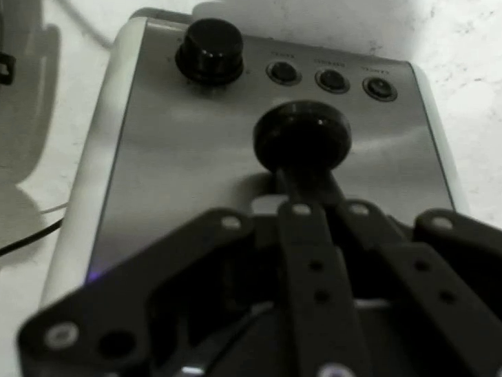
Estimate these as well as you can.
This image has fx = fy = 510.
The z-distance from the camera to the black lever is 0.163 meters.
To grasp the dial, the gripper must open about 0.029 meters.
Between the black lever at (302, 133) and the dial at (211, 51), the distance is 0.062 meters.
